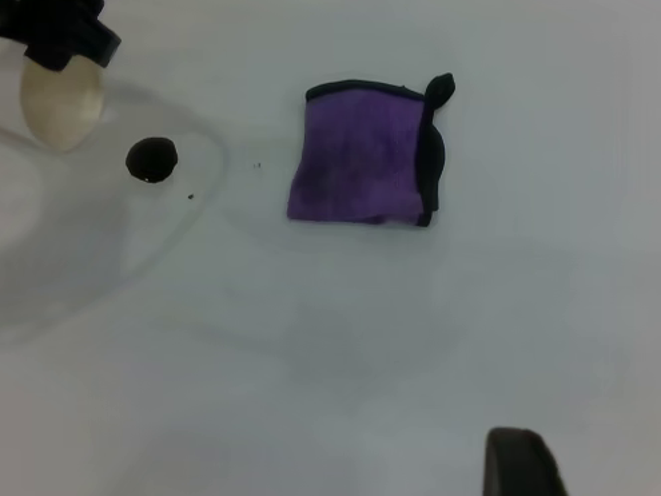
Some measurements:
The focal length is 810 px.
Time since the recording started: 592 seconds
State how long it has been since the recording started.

592 seconds

Using depth, how far is point <546, 100> from the rag near <361, 171> (inches)? Answer in a sentence.

The vector from point <546, 100> to the rag near <361, 171> has a length of 6.3 inches.

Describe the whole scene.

A pale, mostly bare surface holds a purple cloth with black edging near the top centre. To its left are a dark round blob, a couple of tiny dark specks and a beige oval shape next to something black in the corner. A blurry dark shape also pokes in at the bottom right edge.

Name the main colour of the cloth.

The cloth is mainly purple.

Quick one: depth of point <648, 141> (inches)? Answer in a sentence.

The distance from the camera to point <648, 141> is 23.6 inches.

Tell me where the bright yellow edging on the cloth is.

The cloth's edging is black rather than yellow, and it runs along the top and right sides.

